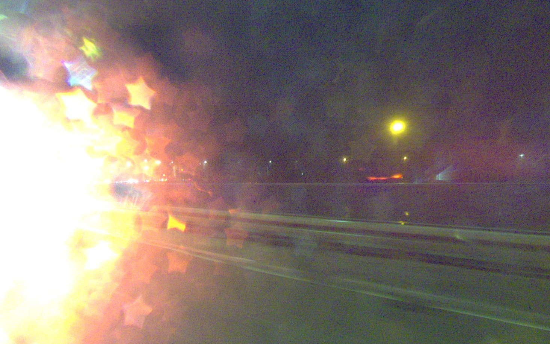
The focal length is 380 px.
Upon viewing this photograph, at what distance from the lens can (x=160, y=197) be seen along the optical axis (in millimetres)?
14686

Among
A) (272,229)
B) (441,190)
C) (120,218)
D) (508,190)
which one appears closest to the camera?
(272,229)

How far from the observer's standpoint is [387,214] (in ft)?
27.9

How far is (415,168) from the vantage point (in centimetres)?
4200

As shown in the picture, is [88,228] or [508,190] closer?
[508,190]

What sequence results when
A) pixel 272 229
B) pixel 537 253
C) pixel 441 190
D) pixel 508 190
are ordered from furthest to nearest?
pixel 441 190 → pixel 508 190 → pixel 272 229 → pixel 537 253

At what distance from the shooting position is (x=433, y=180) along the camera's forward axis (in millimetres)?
7909

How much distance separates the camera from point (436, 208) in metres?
7.92

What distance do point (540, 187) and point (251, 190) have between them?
6.87 metres

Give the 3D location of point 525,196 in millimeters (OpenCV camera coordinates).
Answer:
(4460, 432, 6979)

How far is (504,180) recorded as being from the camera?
7148mm

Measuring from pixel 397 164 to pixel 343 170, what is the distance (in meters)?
13.1

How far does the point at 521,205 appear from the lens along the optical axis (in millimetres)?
6996

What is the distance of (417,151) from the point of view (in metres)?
62.3

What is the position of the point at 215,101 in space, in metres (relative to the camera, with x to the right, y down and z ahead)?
(-0.40, -0.46, 2.49)

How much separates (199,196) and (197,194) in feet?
0.56

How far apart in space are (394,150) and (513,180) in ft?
87.0

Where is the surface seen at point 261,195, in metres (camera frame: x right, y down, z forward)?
(-0.41, 0.65, 10.91)

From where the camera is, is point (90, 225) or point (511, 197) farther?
point (90, 225)

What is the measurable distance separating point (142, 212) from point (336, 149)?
43.9 feet

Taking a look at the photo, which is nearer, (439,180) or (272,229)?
(272,229)

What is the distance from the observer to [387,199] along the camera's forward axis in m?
8.50

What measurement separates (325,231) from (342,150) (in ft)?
50.0
